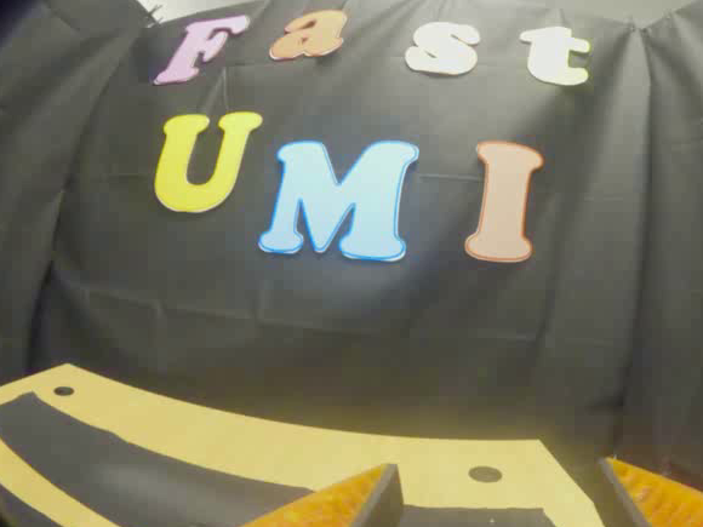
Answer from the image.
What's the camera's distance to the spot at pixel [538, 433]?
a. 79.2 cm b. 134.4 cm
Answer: a
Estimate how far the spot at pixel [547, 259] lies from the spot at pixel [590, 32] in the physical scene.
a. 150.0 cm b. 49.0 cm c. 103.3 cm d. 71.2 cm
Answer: c
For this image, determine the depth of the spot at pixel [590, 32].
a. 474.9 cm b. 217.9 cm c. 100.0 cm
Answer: c
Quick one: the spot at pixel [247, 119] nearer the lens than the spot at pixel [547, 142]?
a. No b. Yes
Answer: a
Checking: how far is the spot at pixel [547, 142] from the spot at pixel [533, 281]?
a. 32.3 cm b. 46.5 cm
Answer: b
